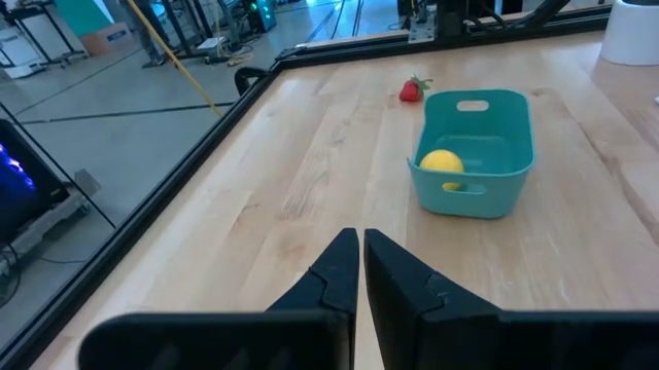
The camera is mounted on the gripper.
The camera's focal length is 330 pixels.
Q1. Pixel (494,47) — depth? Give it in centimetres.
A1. Around 61 centimetres.

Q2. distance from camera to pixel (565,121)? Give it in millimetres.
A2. Approximately 398 millimetres.

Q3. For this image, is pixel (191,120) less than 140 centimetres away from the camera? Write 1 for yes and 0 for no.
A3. 0

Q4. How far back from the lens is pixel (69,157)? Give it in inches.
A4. Pixel (69,157) sits about 114 inches away.

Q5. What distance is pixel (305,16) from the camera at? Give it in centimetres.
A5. It's roughly 514 centimetres from the lens.

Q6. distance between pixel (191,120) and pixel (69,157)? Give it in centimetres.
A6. That's roughly 109 centimetres.

